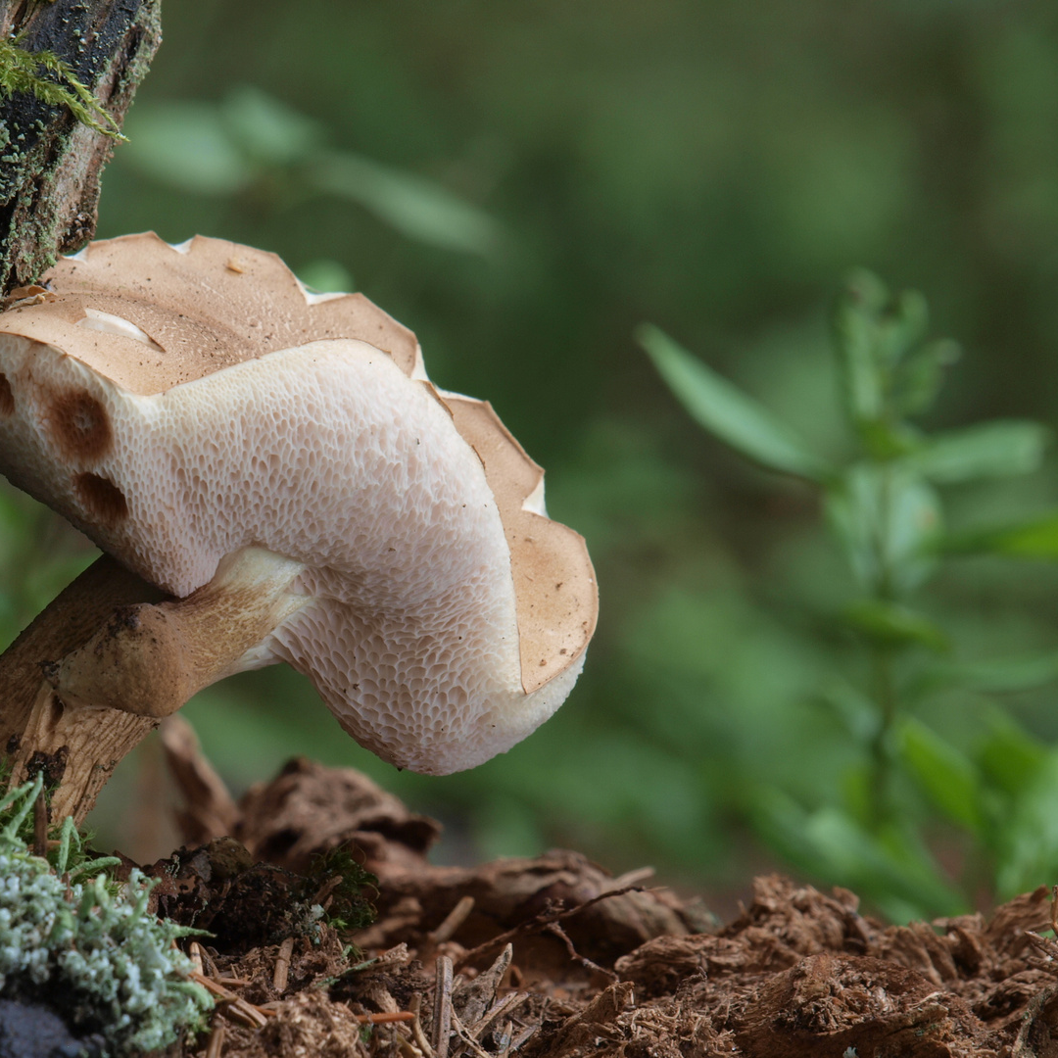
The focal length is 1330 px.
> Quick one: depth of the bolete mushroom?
17.7 cm.
